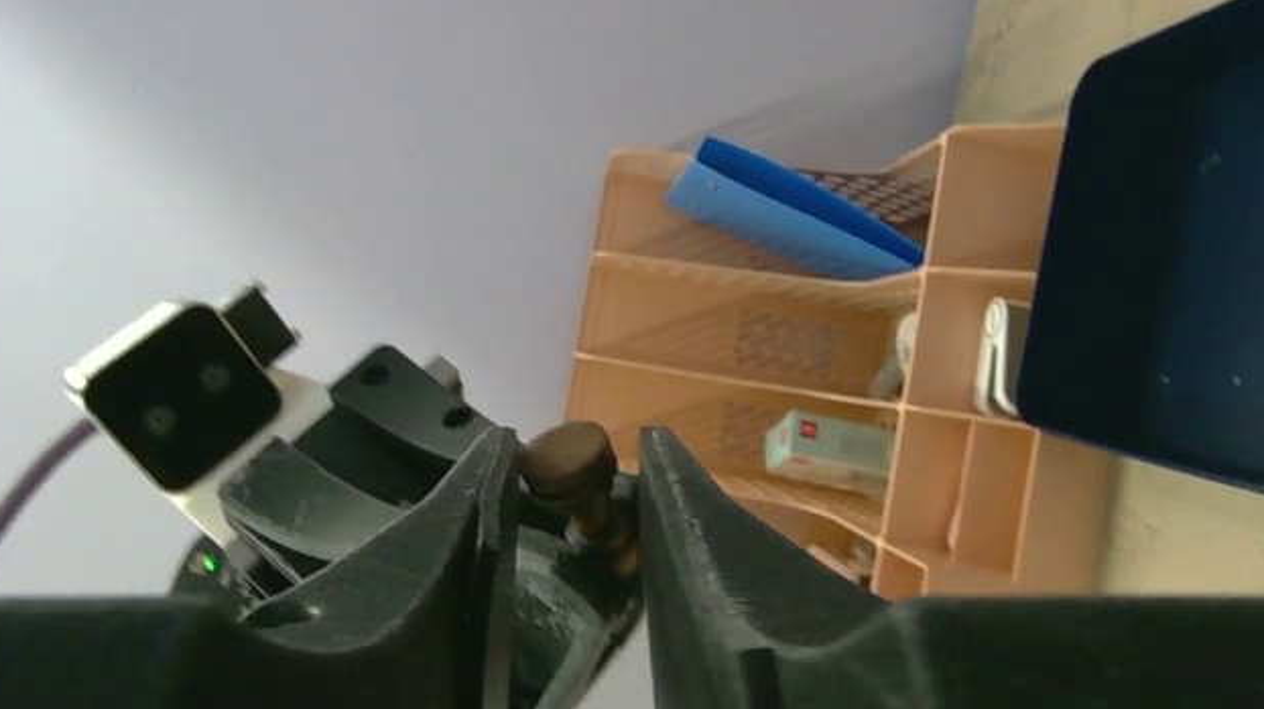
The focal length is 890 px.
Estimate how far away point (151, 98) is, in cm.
74.2
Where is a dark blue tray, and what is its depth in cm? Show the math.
Location: (1232, 307)
Edge pixels: (1226, 5), (1226, 480)
Span in the image = 480 - 5 = 475 px
True span: about 19.4 cm
Depth = focal length * true span / span in the image = 890 * 19.4 / 475 = 36.3 cm
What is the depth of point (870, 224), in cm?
59.4
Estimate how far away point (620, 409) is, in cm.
74.3
